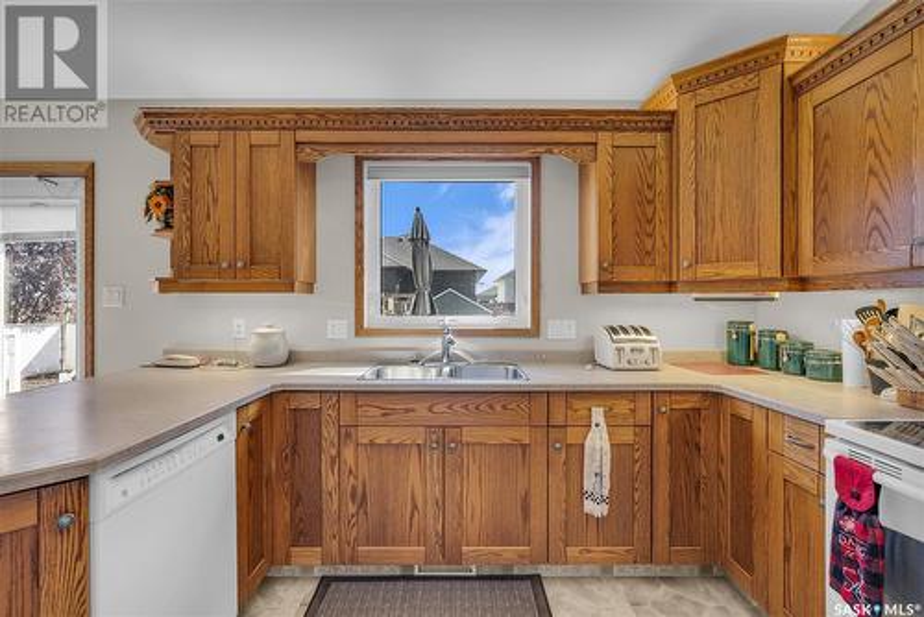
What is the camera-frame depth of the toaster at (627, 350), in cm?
245.3
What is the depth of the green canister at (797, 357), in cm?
232.6
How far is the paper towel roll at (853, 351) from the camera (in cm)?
199.4
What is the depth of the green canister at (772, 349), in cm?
251.8
